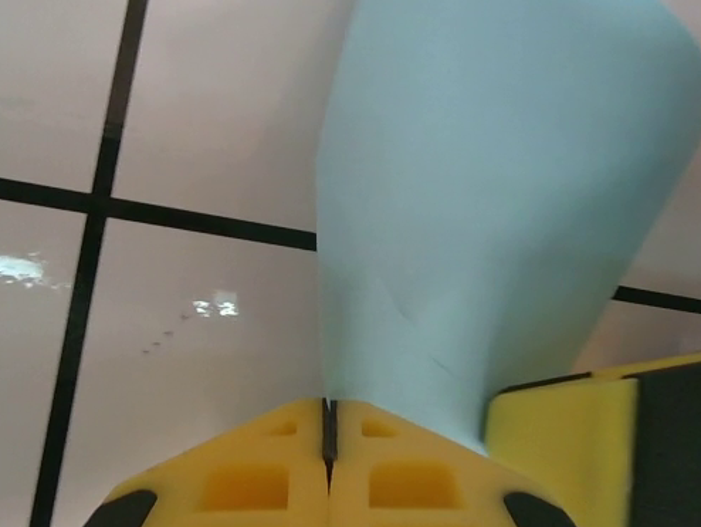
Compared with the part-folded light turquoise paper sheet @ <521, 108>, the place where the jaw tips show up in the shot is lower.
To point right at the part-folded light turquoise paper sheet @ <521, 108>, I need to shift 4.8cm to the right and 3.6cm up.
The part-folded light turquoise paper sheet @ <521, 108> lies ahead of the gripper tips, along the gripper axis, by 7.0cm.
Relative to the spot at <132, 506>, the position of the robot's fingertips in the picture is higher.
